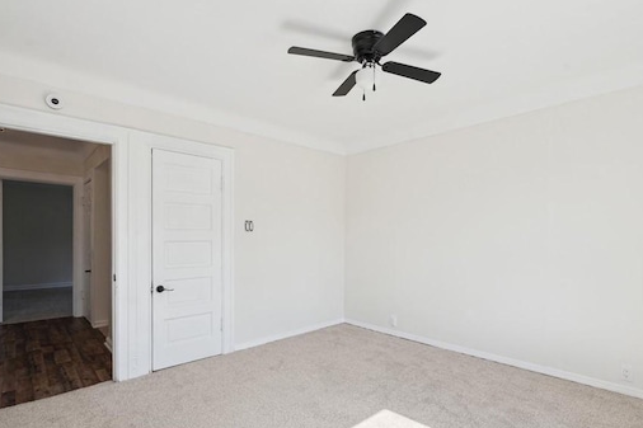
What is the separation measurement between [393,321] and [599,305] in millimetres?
2213

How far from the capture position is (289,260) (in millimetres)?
4548

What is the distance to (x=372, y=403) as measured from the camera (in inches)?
106

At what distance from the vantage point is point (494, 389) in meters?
2.91

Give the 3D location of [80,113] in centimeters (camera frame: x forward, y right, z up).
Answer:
(305, -201, 83)

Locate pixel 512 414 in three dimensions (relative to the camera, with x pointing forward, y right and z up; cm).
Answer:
(248, 139, -146)

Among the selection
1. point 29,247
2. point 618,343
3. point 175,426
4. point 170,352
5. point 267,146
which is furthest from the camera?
point 29,247

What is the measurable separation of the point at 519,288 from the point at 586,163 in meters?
1.28

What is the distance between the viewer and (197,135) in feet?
12.4

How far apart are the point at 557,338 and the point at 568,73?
7.60 ft

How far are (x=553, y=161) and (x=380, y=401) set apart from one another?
2632 mm

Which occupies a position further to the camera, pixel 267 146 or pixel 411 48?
pixel 267 146

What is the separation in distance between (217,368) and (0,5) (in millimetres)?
3113

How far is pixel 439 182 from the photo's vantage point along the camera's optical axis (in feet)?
13.6

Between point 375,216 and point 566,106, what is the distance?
2.40 m

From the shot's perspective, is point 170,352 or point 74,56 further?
point 170,352

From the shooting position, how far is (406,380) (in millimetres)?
3112

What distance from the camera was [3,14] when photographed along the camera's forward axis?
7.50 feet

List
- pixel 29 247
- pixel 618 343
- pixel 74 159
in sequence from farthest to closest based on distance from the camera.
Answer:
pixel 29 247, pixel 74 159, pixel 618 343

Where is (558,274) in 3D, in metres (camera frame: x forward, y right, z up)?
(3.18, 2.16, -0.56)

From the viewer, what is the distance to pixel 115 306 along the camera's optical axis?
320 centimetres

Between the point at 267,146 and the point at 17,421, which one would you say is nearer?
the point at 17,421

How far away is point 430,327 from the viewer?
13.6ft
